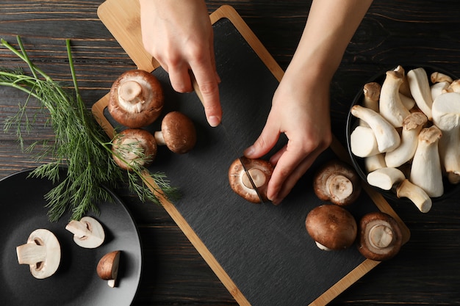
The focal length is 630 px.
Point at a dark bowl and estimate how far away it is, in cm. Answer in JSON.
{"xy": [355, 122], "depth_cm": 72.5}
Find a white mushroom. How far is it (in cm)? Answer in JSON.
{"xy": [428, 163], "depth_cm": 67.8}
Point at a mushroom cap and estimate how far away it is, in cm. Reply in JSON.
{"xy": [139, 97], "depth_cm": 74.1}
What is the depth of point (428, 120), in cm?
69.5
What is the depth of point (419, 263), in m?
0.789
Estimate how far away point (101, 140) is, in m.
0.769
